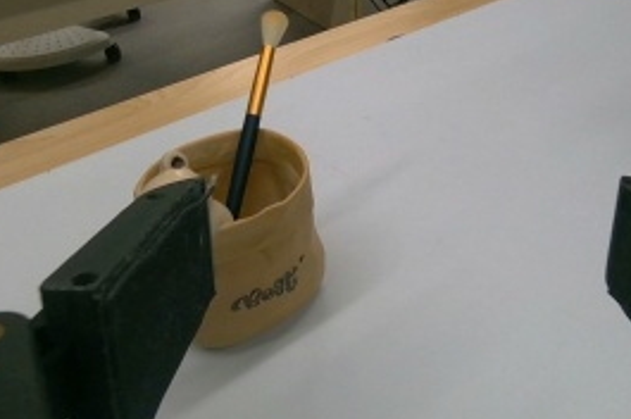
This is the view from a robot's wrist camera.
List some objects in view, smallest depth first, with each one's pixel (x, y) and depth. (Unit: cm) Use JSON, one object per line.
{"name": "tan ceramic cup", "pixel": [270, 258], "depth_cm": 22.6}
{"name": "makeup brush", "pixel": [246, 148], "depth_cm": 25.3}

